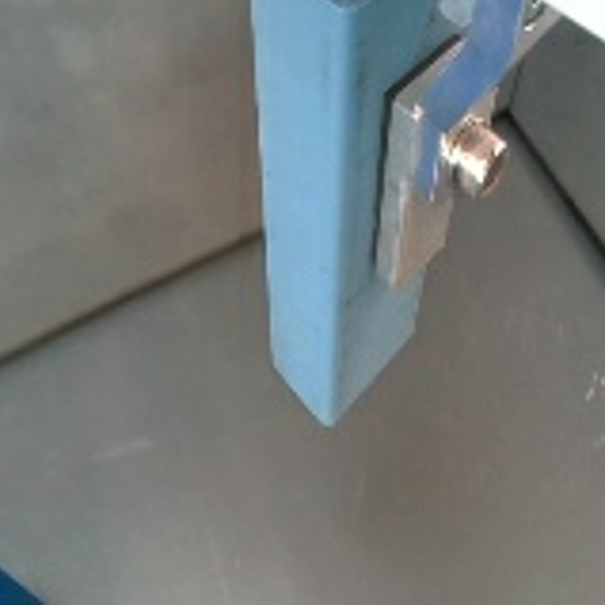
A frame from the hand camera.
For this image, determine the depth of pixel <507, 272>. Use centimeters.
Approximately 34.4 cm
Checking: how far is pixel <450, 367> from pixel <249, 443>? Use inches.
Approximately 4.4 in
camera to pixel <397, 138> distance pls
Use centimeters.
Approximately 11.4 cm
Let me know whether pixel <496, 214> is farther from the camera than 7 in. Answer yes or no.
Yes
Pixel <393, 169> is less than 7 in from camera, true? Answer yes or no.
Yes
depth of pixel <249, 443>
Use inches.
Approximately 12.1 in
